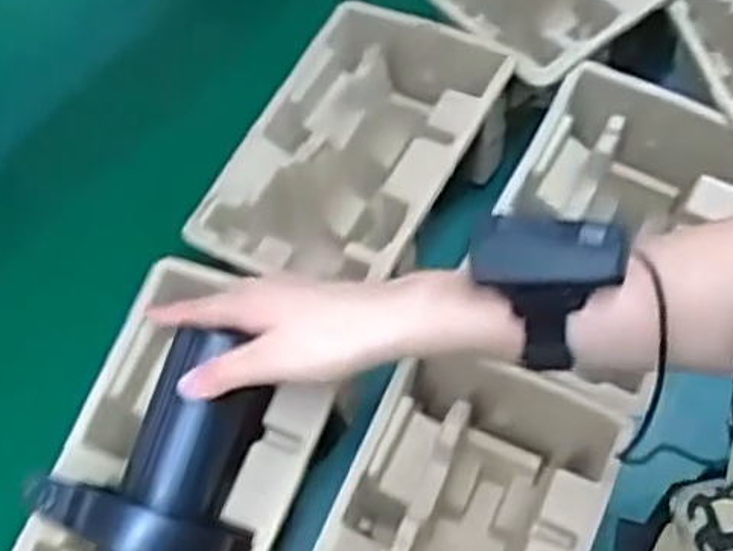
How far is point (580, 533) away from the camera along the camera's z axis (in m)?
0.54

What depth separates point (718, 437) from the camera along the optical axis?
630mm

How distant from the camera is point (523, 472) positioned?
608mm

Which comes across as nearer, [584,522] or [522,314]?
[522,314]

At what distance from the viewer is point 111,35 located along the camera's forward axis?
132.4cm

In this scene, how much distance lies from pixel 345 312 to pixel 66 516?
19.3 centimetres

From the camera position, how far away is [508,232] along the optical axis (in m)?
0.45

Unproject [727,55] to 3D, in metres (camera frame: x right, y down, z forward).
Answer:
(0.265, -0.159, 0.730)

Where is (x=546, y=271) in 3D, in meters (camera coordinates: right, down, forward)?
(0.081, -0.001, 0.437)

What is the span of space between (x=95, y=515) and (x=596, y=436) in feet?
1.03

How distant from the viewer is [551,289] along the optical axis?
441 mm

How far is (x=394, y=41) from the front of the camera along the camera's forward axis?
70.0 centimetres

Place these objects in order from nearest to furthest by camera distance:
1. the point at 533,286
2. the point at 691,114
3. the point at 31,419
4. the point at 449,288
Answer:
the point at 533,286 < the point at 449,288 < the point at 691,114 < the point at 31,419

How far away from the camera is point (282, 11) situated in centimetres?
154.2

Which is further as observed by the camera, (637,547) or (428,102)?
(428,102)

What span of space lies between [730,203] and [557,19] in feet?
0.75

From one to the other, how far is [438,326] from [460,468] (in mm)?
178

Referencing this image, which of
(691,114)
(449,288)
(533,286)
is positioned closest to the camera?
(533,286)

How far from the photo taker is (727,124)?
2.165 ft

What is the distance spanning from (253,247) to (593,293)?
0.998 ft

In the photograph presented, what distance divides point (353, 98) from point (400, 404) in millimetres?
248

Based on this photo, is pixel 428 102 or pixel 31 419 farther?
pixel 31 419

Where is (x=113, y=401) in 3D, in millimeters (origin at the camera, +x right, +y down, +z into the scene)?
(-158, 78, 586)
